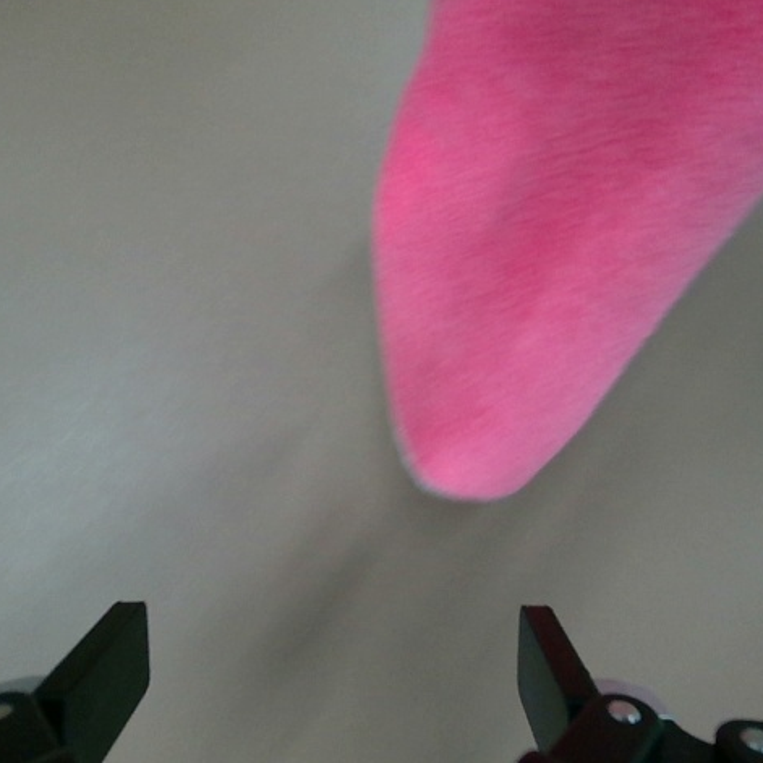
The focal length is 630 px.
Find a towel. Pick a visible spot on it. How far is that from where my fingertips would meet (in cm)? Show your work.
Where the fingertips would meet: pixel (336, 618), depth ≈ 16.4 cm
Towel: pixel (566, 261), depth ≈ 17.1 cm
Forward = object depth - fingertip depth = 17.1 - 16.4 = 0.7 cm
Right of the fingertips ≈ 6.2 cm
Down from the fingertips ≈ -9.5 cm
Total distance = √(forward² + right² + down²) = √(0.7² + 6.2² + (-9.5)²) = 11.4 cm
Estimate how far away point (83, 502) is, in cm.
33.4
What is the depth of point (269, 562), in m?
0.352
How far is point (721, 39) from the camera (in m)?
0.138
